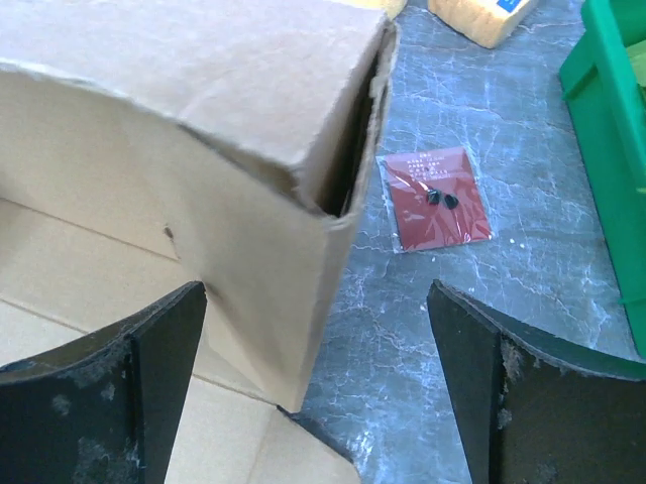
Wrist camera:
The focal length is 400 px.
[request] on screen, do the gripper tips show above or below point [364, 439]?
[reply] above
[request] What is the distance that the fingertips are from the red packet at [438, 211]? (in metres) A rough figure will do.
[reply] 0.14
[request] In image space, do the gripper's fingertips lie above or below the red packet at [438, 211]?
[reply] below
